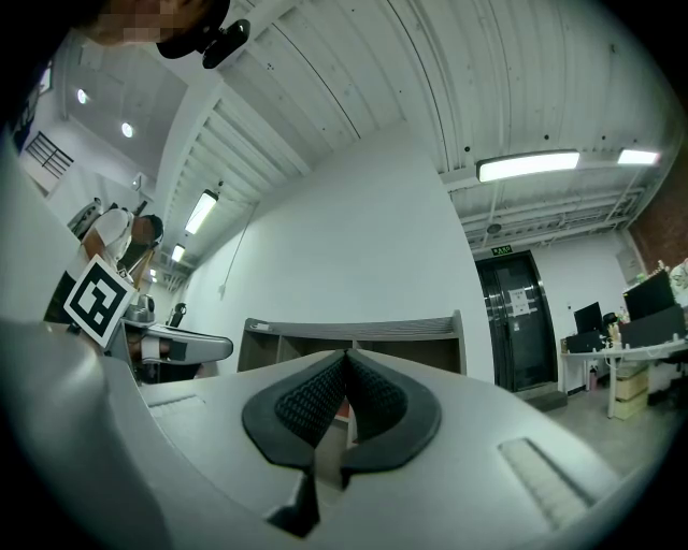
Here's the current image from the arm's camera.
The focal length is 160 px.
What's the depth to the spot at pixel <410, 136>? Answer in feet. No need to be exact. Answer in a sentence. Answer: From where the picture was taken, the spot at pixel <410, 136> is about 3 feet away.
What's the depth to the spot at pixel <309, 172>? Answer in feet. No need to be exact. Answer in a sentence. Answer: From where the picture was taken, the spot at pixel <309, 172> is about 5 feet away.
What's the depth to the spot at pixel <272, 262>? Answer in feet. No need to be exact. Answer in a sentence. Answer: From where the picture was taken, the spot at pixel <272, 262> is about 3 feet away.
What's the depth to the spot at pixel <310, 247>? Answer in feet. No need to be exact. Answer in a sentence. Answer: From where the picture was taken, the spot at pixel <310, 247> is about 3 feet away.
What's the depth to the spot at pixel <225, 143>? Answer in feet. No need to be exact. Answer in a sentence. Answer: From where the picture was taken, the spot at pixel <225, 143> is about 4 feet away.
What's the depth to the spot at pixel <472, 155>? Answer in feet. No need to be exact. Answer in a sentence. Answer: From where the picture was taken, the spot at pixel <472, 155> is about 4 feet away.
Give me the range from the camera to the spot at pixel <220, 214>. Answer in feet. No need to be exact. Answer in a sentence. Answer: Looking through the camera, the spot at pixel <220, 214> is about 7 feet away.
